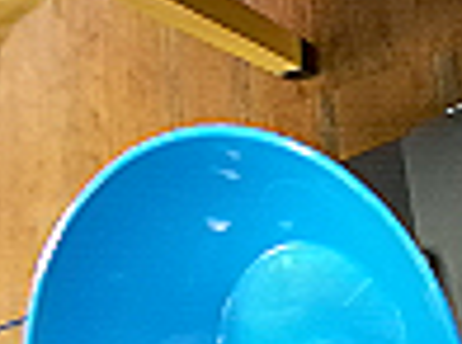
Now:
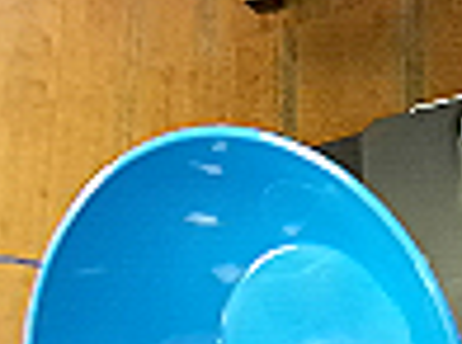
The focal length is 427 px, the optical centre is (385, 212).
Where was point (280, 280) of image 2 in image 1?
moved
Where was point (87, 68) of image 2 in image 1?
[135, 140]
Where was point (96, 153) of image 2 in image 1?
hidden
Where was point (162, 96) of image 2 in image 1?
hidden
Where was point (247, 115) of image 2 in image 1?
hidden
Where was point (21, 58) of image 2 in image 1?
[74, 134]
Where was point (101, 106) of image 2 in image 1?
hidden
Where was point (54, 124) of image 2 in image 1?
hidden
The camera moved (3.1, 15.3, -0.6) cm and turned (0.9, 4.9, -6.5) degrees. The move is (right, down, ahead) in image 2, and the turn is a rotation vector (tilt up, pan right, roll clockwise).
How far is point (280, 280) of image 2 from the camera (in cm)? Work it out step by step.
In image 1: it moved, so can't triangulate
Depth by eye ≈ 18.9 cm
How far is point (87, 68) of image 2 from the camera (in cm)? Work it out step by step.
In image 1: (135, 140)
Lens distortion: small
Corrected for the turn = (135, 140) rotated by (-0.9, -4.9, 6.5) degrees = (94, 112)
Disparity in y = 112 - 68 = 44 px
Pixels from centre = 112 - 212 = -100 px
Depth = (focal length × move down - pixels from centre × move ahead) / disparity = (427 × 15.3 - (-100) × (-0.6)) / 44 = (6533.1 - 60) / 44 = 6473.1 / 44 = 147.1 cm
